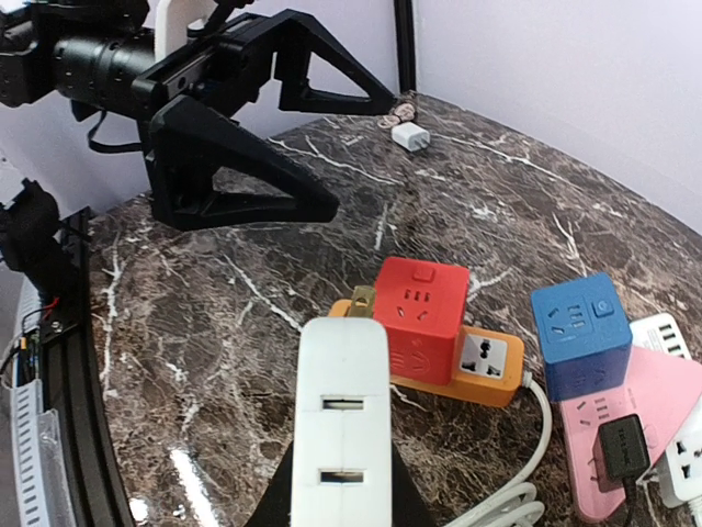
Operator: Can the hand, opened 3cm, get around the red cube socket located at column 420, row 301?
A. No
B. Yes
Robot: A.
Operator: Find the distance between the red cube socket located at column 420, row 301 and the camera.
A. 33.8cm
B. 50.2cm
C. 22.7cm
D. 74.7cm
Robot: C.
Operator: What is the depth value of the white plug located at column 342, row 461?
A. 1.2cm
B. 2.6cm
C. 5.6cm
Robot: C.
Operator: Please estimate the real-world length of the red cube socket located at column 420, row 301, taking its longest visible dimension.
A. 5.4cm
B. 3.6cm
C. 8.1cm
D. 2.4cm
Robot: C.
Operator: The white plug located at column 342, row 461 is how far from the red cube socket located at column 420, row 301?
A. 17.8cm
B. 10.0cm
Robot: A.
